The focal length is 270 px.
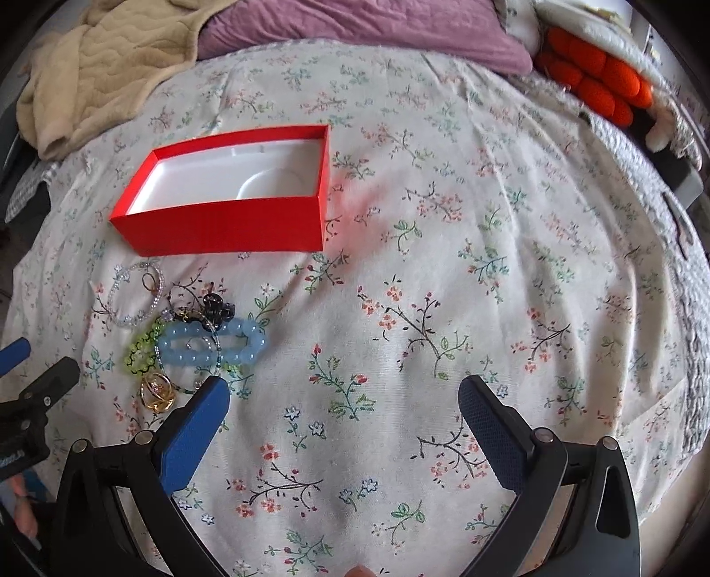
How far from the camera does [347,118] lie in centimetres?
27.3

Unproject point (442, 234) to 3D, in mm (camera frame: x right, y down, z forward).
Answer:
(77, -53, 206)

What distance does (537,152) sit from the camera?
260 millimetres

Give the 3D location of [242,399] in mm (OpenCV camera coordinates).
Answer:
(-69, 65, 161)

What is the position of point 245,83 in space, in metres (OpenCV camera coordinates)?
(-0.151, -0.320, 0.286)

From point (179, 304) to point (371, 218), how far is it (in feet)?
0.549

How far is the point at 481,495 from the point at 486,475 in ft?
0.047

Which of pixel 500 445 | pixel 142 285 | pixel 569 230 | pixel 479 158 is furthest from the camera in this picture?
pixel 479 158

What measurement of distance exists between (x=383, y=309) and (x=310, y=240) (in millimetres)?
71

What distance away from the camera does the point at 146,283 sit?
0.628 ft

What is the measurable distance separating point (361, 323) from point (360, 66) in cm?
38.4

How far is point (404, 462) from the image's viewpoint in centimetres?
14.0

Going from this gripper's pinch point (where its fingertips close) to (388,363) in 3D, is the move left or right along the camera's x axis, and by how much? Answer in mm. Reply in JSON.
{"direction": "right", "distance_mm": 25}

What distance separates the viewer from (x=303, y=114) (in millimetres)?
282

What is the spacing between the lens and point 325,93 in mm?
291

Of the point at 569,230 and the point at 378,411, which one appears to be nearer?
the point at 378,411

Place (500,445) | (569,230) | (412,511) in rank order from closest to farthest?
(500,445), (412,511), (569,230)

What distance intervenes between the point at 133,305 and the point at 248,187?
142mm

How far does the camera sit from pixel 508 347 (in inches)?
6.66

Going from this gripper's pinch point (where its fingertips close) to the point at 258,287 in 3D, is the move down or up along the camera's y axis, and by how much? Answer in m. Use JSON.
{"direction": "up", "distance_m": 0.046}

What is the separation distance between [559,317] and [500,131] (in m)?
0.260

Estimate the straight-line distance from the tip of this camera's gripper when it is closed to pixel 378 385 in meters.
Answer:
0.041

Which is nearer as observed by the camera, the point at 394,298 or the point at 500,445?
the point at 500,445

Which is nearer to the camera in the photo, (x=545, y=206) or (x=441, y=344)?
(x=441, y=344)

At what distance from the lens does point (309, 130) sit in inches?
7.67

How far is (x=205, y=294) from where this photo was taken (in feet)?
0.610

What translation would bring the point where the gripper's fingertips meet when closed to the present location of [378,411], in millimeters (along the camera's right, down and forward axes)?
(18, 30, 26)
